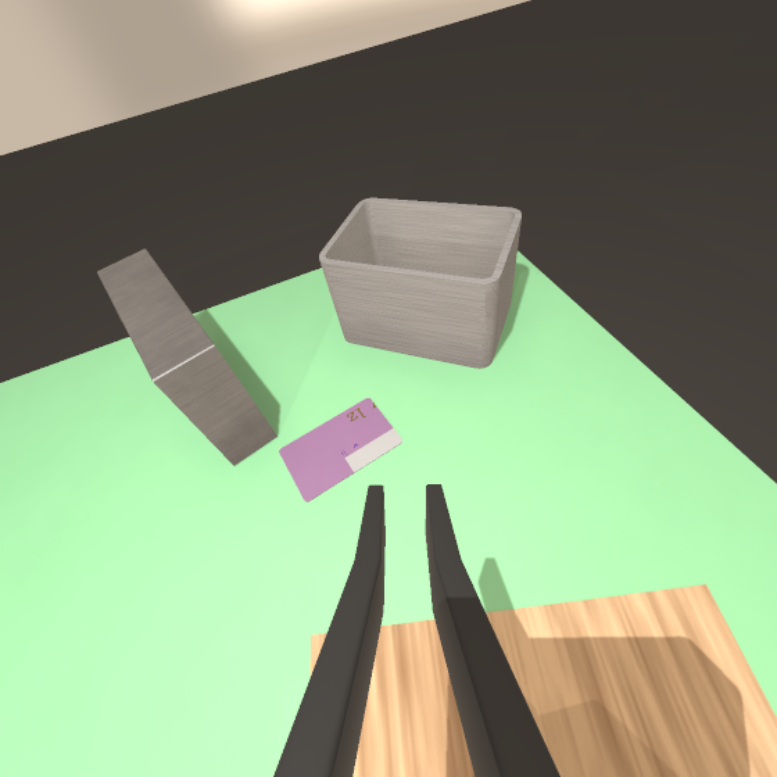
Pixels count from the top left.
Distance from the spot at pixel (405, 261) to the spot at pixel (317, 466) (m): 0.220
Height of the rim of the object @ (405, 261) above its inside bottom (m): 0.085
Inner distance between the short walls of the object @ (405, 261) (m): 0.133
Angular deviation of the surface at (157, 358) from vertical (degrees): 90
